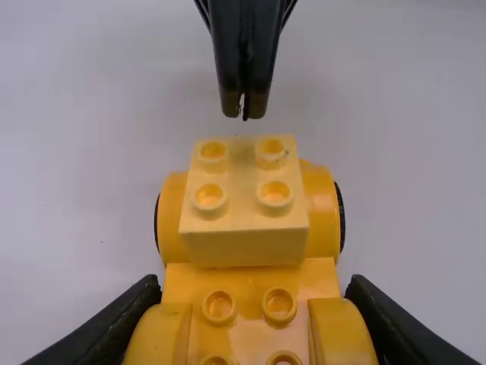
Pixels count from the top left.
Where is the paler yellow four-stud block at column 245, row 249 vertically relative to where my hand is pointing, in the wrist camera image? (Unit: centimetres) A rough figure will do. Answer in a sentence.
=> It's 2 cm up.
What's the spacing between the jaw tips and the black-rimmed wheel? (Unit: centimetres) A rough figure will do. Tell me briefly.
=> 4 cm.
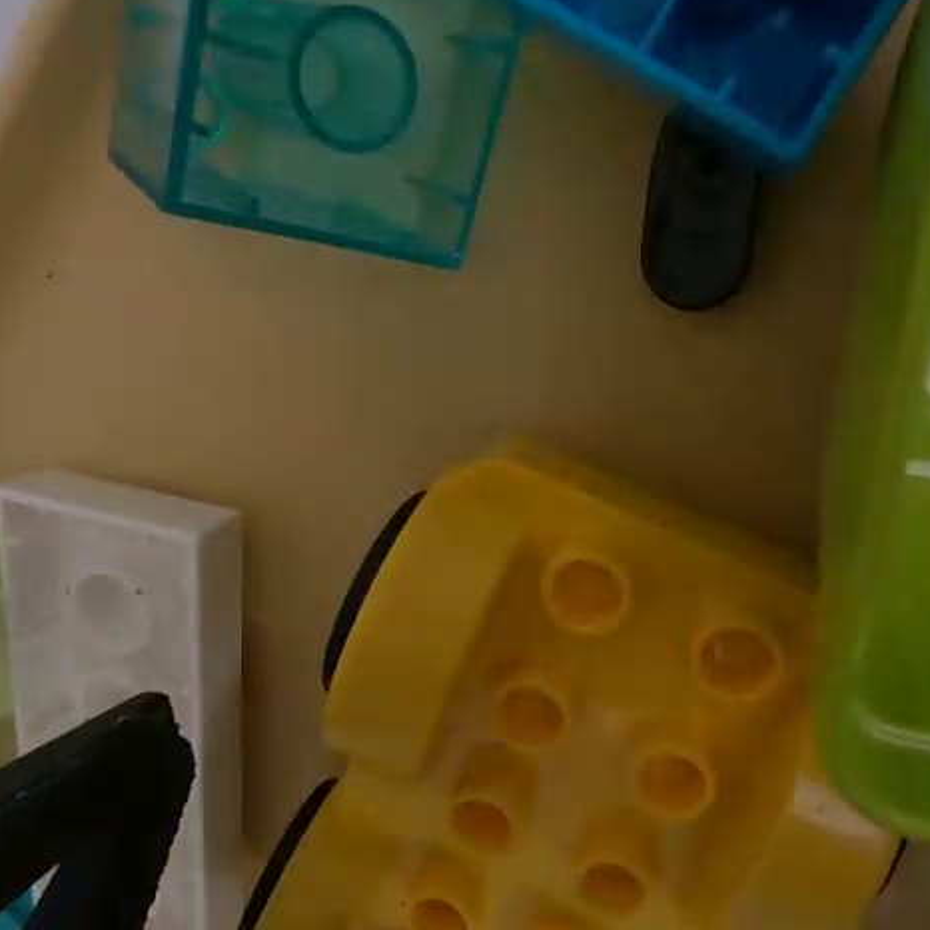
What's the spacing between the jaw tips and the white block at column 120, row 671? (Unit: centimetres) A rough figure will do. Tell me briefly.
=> 6 cm.
